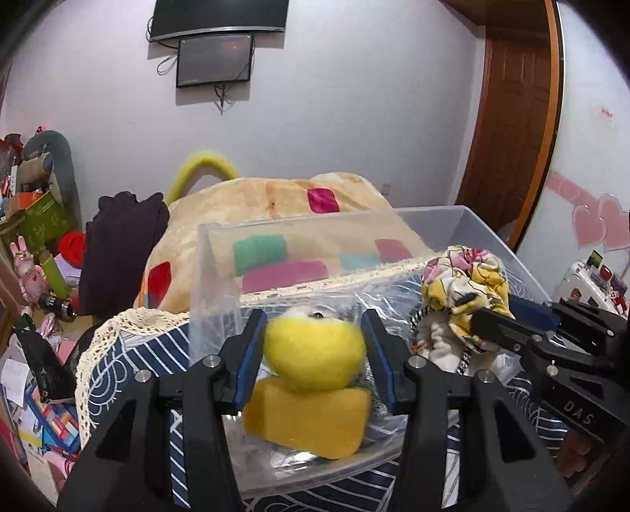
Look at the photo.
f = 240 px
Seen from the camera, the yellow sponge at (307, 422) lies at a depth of 9.3 cm.
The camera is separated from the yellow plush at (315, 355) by 9.2 cm.
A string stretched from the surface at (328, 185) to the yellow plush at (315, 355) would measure 67.6 cm.
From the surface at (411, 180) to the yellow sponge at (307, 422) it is 199.6 cm.
